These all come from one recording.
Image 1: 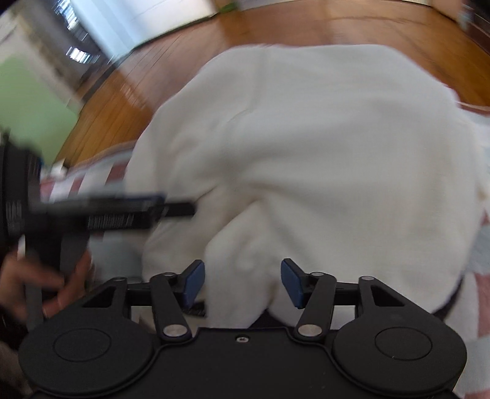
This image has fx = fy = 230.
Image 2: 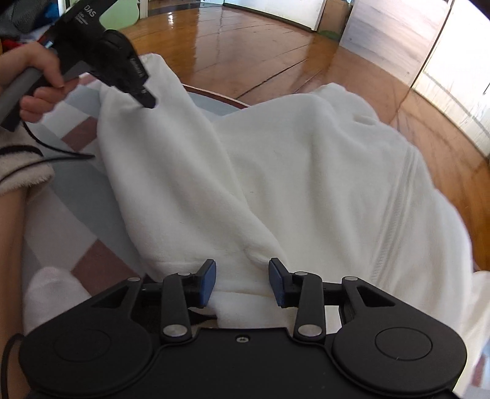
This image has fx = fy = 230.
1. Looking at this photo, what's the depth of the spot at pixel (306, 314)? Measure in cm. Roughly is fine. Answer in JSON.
{"result_cm": 6}
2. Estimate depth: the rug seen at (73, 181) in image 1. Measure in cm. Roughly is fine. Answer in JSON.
{"result_cm": 51}
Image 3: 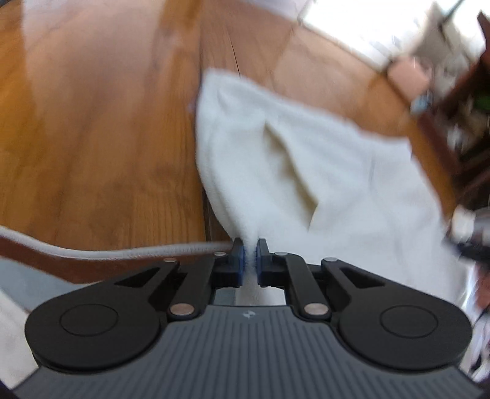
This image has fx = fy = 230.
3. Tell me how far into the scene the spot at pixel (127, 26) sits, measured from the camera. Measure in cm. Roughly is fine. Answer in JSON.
{"result_cm": 30}
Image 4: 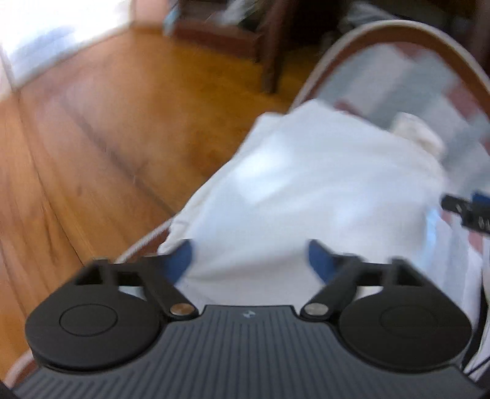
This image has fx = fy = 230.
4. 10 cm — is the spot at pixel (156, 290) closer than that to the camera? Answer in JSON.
{"result": true}
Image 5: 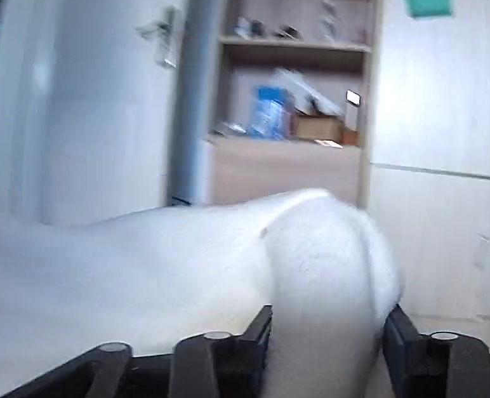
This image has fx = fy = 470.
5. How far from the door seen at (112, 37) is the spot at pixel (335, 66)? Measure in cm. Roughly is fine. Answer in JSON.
{"result_cm": 78}
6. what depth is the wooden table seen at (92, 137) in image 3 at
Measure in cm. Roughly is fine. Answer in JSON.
{"result_cm": 18}
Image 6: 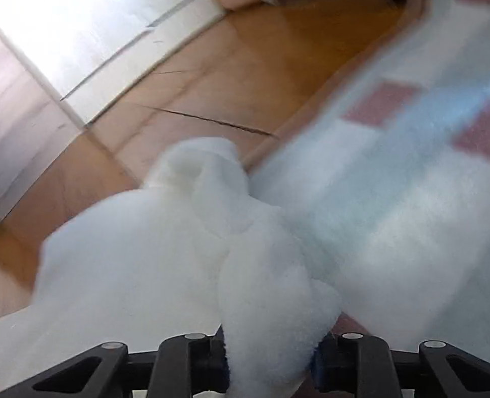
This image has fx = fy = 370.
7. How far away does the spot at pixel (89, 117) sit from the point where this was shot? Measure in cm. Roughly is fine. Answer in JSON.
{"result_cm": 116}
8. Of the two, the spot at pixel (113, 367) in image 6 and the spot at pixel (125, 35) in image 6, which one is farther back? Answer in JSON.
{"result": "spot at pixel (125, 35) in image 6"}
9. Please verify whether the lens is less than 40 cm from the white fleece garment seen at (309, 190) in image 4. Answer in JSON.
{"result": true}
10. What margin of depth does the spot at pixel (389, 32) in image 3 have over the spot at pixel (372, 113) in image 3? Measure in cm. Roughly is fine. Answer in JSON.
{"result_cm": 30}
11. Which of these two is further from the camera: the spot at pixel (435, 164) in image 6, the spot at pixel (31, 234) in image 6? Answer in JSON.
{"result": "spot at pixel (31, 234) in image 6"}
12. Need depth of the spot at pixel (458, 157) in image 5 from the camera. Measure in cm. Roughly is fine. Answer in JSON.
{"result_cm": 121}
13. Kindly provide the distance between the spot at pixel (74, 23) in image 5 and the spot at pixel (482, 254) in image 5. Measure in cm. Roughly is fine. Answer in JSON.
{"result_cm": 161}
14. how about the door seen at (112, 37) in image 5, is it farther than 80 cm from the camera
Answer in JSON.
{"result": true}
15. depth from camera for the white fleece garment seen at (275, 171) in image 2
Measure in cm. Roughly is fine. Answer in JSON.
{"result_cm": 22}
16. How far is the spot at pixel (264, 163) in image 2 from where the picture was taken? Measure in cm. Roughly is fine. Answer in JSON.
{"result_cm": 23}
